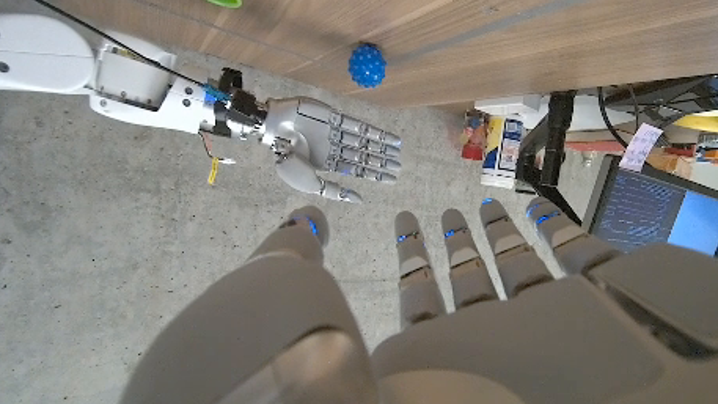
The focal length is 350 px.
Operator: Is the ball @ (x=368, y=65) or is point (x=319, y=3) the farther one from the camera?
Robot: the ball @ (x=368, y=65)
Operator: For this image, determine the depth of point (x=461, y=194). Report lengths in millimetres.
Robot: around 1288 mm
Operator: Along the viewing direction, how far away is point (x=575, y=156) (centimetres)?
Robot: around 145.1 cm
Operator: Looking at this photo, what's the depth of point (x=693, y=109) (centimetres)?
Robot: around 56.2 cm
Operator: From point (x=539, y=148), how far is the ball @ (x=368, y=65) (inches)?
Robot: around 20.5 in
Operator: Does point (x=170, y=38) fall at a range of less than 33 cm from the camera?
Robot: no
